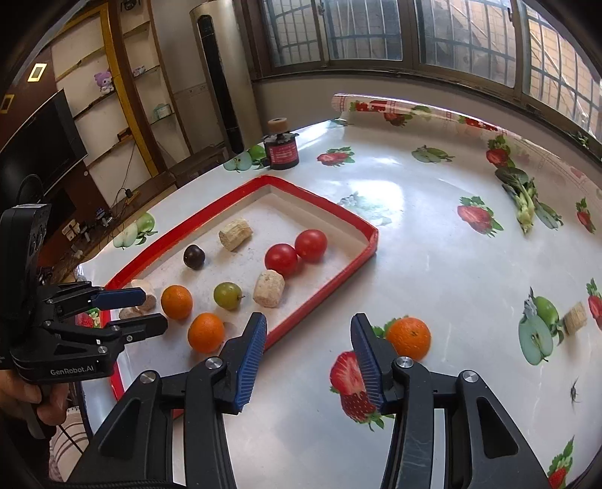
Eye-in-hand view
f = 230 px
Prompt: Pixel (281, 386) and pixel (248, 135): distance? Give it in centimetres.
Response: 202.7 centimeters

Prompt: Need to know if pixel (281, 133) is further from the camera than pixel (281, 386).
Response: yes

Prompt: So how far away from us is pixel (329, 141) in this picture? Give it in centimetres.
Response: 45.5 centimeters

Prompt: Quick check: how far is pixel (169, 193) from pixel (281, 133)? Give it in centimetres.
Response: 155.3 centimeters

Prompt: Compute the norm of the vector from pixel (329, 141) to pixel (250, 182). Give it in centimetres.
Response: 24.0 centimeters

